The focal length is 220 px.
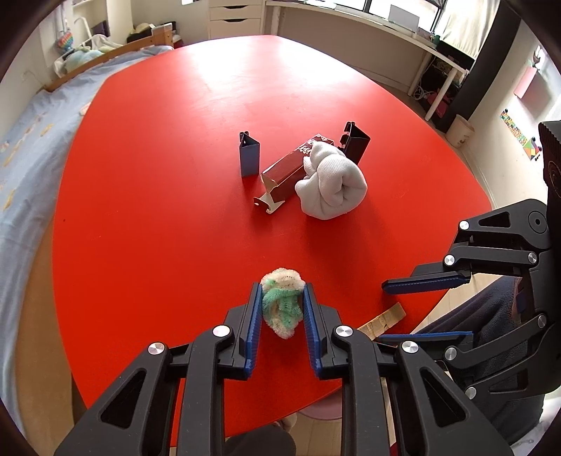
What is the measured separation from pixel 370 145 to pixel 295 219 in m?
0.133

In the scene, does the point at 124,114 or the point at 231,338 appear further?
the point at 124,114

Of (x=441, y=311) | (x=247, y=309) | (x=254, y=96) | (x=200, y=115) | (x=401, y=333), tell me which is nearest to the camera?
(x=247, y=309)

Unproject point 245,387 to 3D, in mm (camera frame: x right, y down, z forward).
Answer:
(-21, 86, 101)

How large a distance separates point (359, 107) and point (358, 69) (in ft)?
6.104

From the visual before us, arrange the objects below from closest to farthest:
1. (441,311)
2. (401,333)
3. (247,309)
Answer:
(247,309), (401,333), (441,311)

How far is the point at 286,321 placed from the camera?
4.35 inches

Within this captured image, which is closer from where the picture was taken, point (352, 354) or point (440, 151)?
point (352, 354)

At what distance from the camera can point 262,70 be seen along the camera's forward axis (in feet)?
0.904

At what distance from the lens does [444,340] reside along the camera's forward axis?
8.0cm

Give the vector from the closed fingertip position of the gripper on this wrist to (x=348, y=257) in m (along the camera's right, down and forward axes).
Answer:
(0.045, -0.021, 0.014)

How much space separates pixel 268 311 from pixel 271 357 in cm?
3.0

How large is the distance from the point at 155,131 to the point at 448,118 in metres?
1.873

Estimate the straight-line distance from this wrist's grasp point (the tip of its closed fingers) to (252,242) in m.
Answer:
0.039

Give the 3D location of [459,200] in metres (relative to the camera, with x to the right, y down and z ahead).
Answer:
(0.211, -0.044, 0.190)

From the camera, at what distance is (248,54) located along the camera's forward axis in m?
0.319

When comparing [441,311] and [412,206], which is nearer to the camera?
[412,206]

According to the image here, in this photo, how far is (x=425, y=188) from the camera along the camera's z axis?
0.618ft

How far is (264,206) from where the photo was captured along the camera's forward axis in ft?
0.488

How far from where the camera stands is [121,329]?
10.3 cm

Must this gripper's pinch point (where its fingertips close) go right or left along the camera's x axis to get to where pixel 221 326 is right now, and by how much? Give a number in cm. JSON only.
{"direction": "left", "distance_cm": 2.5}

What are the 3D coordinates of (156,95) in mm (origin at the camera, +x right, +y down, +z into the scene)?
(-188, -211, 226)

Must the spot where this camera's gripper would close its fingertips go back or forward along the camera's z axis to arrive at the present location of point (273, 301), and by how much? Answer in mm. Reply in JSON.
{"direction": "back", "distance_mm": 21}

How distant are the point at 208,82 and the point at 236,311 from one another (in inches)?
12.53

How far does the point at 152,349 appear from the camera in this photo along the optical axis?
62 mm

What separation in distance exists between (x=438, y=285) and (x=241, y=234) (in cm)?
13.2

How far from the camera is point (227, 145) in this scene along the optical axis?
0.182 metres
